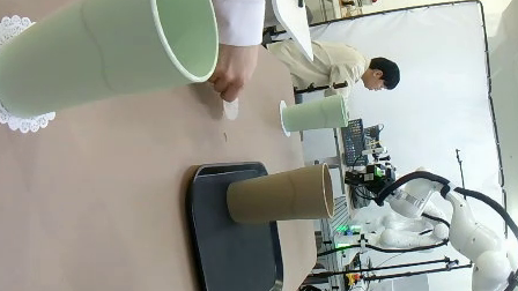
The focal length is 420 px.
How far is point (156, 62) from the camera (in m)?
0.210
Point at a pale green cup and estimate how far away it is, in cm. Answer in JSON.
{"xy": [139, 34], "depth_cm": 19.8}
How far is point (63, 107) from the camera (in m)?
0.258
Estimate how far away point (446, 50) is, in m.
3.398
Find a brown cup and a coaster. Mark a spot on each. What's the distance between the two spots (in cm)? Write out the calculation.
Brown cup: pixel (298, 193), depth ≈ 60.2 cm
Coaster: pixel (2, 30), depth ≈ 24.0 cm
Offset in the image plane ≈ 24.9 cm
Depth offset = 60.2 − 24.0 = 36.2 cm
Total distance = √(offset in the image plane² + depth offset²) = √(24.9² + 36.2²) = 43.9 cm
